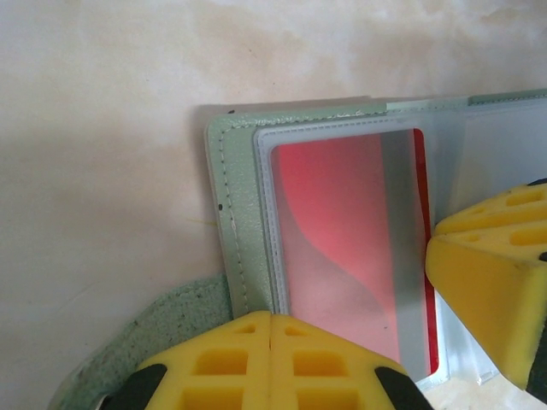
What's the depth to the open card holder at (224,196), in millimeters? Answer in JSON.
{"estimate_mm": 89}
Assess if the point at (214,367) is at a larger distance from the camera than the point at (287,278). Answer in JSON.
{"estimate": false}
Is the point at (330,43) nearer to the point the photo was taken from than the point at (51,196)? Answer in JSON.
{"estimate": false}
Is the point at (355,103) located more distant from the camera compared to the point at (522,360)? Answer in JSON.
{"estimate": true}
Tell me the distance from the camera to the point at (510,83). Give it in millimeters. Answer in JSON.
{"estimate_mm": 136}
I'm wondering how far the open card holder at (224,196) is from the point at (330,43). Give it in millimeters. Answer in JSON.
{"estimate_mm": 57}
